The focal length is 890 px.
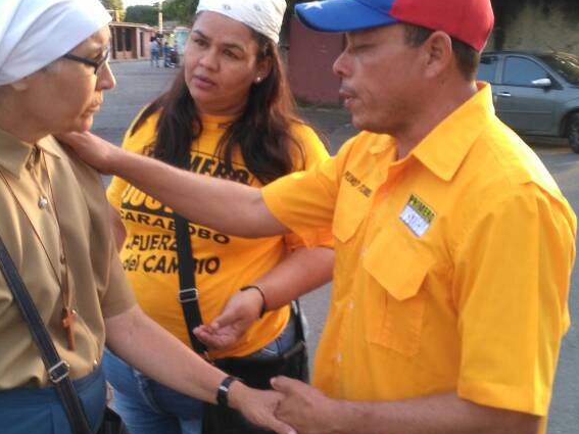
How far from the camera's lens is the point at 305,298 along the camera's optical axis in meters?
6.13

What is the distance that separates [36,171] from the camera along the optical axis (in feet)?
5.80

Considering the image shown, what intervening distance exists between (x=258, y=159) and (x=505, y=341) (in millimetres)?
1173

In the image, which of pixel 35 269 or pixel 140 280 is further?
pixel 140 280

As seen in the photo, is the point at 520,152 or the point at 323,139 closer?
the point at 520,152

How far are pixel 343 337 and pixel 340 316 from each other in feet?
0.18

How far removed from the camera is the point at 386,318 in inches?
67.3

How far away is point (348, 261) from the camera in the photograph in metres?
1.92

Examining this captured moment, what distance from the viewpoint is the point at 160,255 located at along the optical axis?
2488 mm

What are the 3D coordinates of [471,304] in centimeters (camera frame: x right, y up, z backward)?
(31, -15, -155)

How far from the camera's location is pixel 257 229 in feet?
7.64

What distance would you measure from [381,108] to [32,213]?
71 centimetres

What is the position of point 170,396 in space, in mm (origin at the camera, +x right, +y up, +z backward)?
(-327, -492, -2413)

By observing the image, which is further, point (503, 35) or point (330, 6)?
point (503, 35)

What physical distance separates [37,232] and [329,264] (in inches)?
40.5

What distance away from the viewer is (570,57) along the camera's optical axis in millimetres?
14966

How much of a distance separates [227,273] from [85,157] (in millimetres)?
592

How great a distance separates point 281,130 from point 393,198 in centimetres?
85

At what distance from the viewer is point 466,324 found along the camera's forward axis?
1.56m

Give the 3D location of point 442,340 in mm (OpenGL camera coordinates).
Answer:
(285, -231, -1668)

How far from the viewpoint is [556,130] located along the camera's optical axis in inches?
544

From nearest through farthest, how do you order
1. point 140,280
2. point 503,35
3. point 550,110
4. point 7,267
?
point 7,267
point 140,280
point 550,110
point 503,35

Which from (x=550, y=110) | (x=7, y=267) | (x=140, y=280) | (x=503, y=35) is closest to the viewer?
(x=7, y=267)
